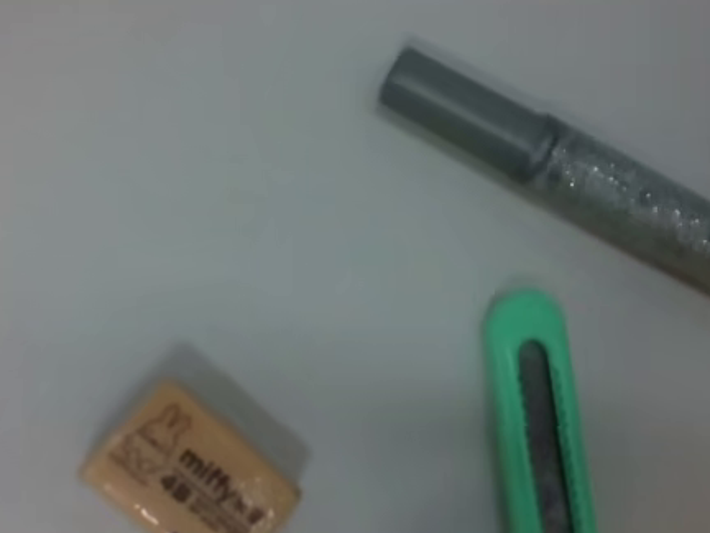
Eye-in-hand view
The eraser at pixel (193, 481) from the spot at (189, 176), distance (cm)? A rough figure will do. 6 cm.
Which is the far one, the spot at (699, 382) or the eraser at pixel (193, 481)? The spot at (699, 382).
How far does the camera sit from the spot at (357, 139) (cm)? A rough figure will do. 19 cm.
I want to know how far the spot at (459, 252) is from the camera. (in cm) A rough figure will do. 19 cm.
